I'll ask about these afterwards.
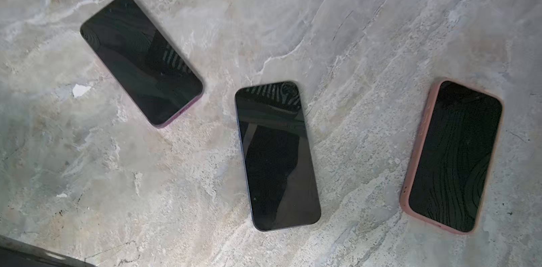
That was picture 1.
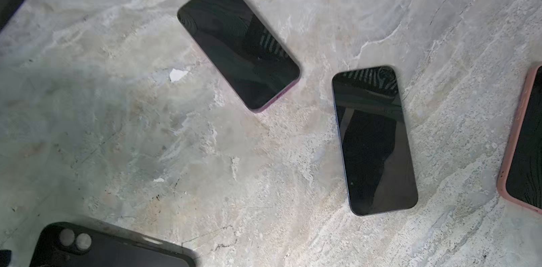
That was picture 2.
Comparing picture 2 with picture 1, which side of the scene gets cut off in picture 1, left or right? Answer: Left.
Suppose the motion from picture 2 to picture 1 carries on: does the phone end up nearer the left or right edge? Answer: Left.
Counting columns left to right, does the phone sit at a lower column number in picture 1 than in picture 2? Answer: Yes.
